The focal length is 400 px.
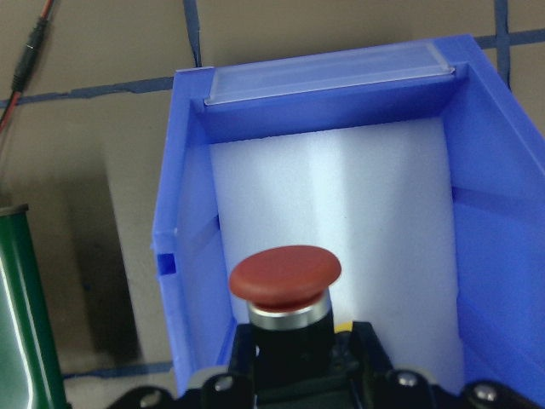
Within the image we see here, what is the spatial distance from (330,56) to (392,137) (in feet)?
0.240

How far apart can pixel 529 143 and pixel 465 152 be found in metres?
0.063

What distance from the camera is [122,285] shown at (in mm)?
340

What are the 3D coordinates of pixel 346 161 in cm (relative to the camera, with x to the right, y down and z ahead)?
(5.3, -3.2, 29.3)

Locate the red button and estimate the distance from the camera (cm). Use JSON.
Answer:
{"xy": [286, 276], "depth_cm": 14.4}

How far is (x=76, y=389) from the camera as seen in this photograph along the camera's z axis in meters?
0.353

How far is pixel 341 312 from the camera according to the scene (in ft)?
1.003

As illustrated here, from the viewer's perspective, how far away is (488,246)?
0.824ft

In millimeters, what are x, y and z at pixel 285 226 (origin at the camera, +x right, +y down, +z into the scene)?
(9, 16, 299)

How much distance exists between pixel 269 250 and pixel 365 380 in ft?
0.210

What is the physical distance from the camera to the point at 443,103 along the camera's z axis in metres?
0.274

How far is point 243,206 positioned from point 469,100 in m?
0.168

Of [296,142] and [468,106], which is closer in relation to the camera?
[468,106]

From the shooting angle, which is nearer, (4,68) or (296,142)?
(296,142)

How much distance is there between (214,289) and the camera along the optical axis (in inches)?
10.17

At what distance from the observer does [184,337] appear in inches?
7.86

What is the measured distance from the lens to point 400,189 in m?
0.293

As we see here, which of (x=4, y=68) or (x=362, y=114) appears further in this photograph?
(x=4, y=68)
